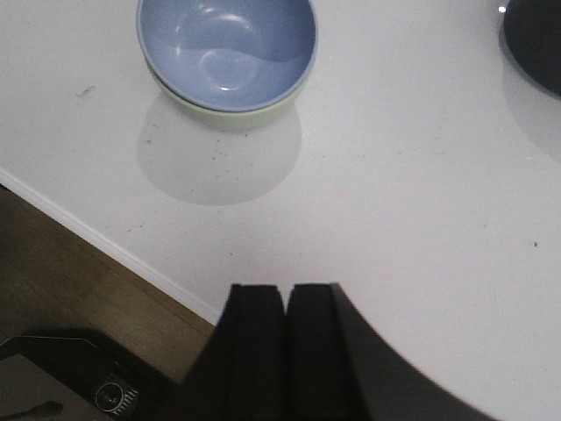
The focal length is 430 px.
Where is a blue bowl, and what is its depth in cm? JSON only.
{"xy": [230, 56], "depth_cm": 38.3}
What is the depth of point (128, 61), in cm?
39.5
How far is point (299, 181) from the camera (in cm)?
36.3
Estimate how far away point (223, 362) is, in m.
0.08
